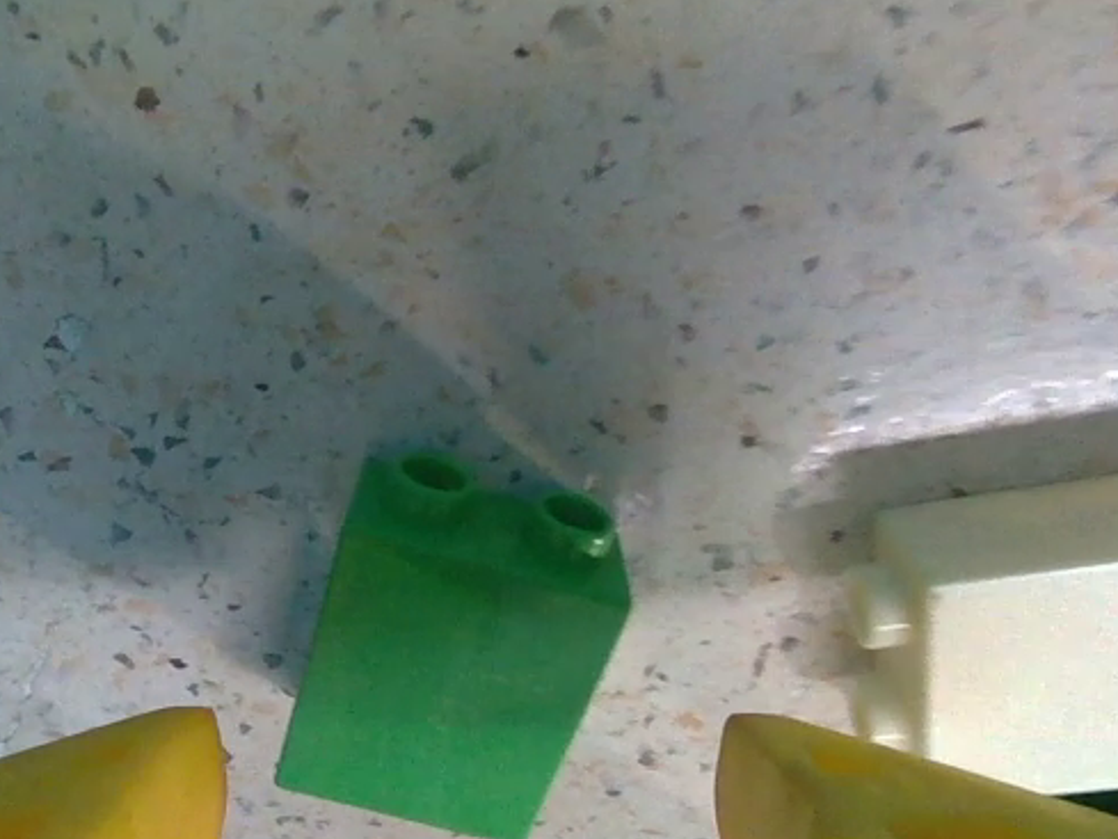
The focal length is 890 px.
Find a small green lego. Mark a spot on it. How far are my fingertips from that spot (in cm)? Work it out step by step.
Where the fingertips would meet: at (466, 760), depth ≈ 9.3 cm
Small green lego: at (456, 675), depth ≈ 9.7 cm
Forward = object depth − fingertip depth = 9.7 − 9.3 = 0.4 cm
Right of the fingertips ≈ -0.1 cm
Down from the fingertips ≈ -0.8 cm
Total distance = √(forward² + right² + down²) = √(0.4² + (-0.1)² + (-0.8)²) = 0.9 cm
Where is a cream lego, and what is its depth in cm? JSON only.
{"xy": [1041, 629], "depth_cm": 9.1}
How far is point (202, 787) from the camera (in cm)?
8.7
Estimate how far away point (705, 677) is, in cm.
11.5
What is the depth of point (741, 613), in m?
0.110
